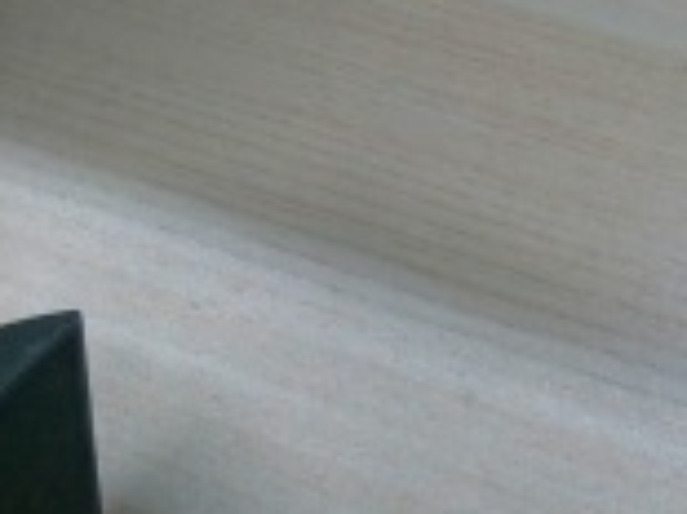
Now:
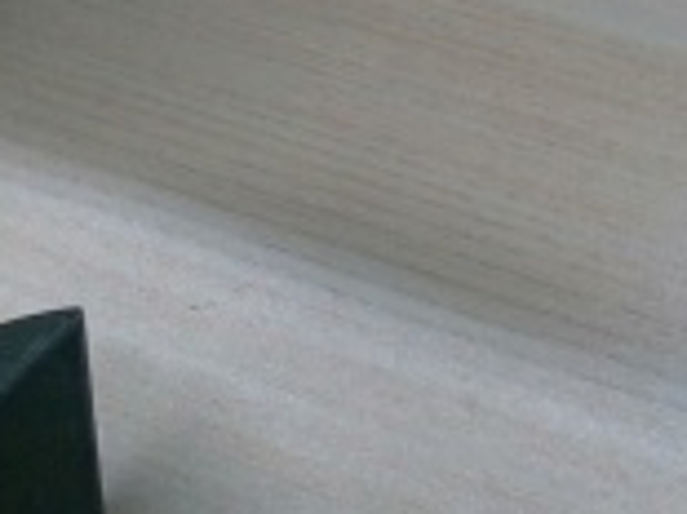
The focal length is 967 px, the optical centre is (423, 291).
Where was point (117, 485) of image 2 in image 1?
[118, 480]
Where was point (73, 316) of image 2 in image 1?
[70, 320]
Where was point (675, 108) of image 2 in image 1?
[672, 106]
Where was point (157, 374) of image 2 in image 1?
[158, 371]
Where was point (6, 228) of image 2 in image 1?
[11, 228]
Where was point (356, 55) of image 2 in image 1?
[356, 55]
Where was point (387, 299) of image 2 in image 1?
[386, 296]
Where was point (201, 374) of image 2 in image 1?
[202, 371]
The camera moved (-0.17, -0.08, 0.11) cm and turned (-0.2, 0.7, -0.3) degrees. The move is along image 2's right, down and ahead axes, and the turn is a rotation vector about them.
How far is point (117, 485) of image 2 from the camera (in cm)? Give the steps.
Same point in image 1: (118, 480)
Lens distortion: small
Without the rotation = (118, 480) rotated by (0.2, -0.7, 0.3) degrees = (104, 476)
Disparity in x = 104 − 117 = -13 px
Pixels from centre = 104 − 423 = -319 px
Depth = (focal length × move right − pixels from centre × move ahead) / disparity = (967 × (-0.17) − (-319) × 0.11) / (-13) = (-164.39 − (-35.09)) / (-13) = -129.3 / (-13) = 9.9 cm
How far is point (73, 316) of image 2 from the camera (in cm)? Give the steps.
Same point in image 1: (70, 320)
Lens distortion: small
Without the rotation = (70, 320) rotated by (0.2, -0.7, 0.3) degrees = (56, 315)
Disparity in x = 56 − 73 = -17 px
Pixels from centre = 56 − 423 = -367 px
Depth = (focal length × move right − pixels from centre × move ahead) / disparity = (967 × (-0.17) − (-367) × 0.11) / (-17) = (-164.39 − (-40.37)) / (-17) = -124.02 / (-17) = 7.3 cm
